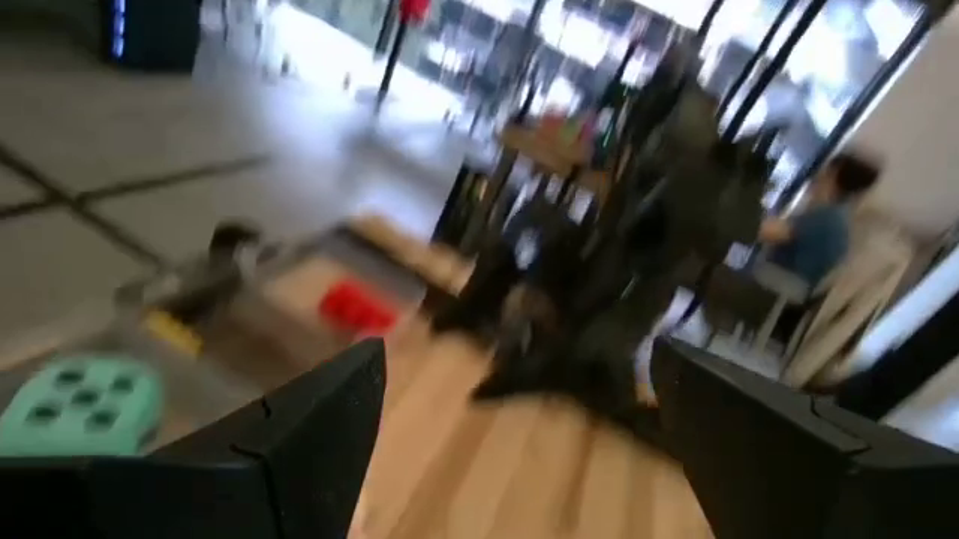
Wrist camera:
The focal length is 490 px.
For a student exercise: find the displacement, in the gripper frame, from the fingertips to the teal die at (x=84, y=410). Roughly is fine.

Left by 11in, down by 6in, forward by 7in

